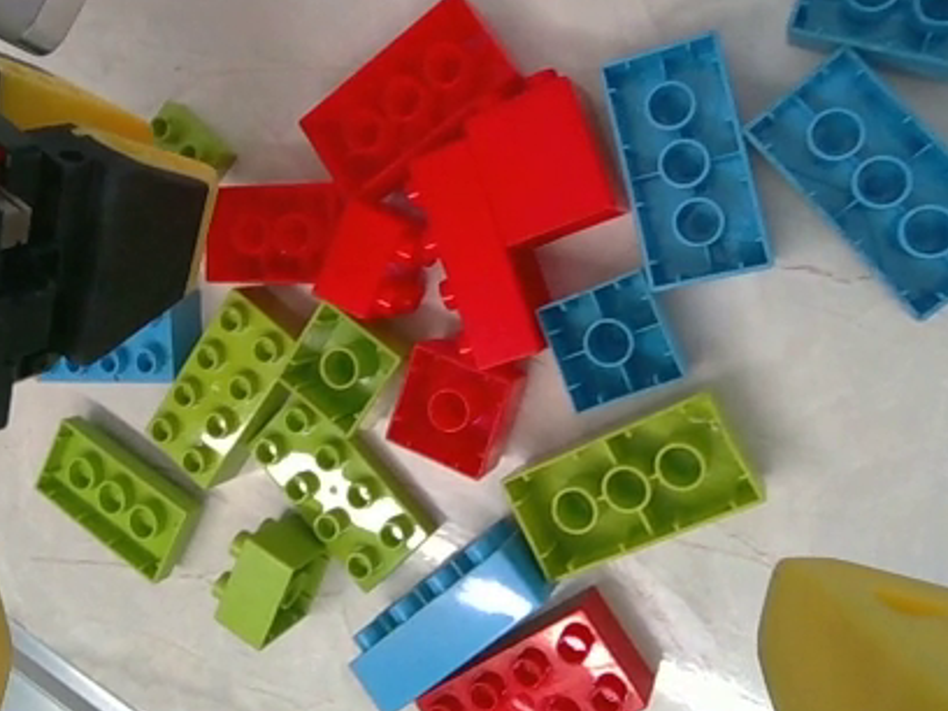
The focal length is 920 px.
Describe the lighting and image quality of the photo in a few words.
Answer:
Brightly lit, slightly soft, with some glare
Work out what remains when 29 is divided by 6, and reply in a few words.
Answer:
A remainder of 5
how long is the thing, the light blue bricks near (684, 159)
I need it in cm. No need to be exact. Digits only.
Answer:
6
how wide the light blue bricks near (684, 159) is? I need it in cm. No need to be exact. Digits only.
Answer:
3
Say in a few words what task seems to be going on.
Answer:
Picking up or sorting toy bricks
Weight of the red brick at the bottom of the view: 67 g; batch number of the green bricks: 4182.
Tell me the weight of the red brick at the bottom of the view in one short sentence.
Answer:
The red brick at the bottom weighs 67 g.
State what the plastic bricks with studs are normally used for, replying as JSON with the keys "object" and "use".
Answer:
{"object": "plastic bricks with studs", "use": "building toy structures by snapping them together"}
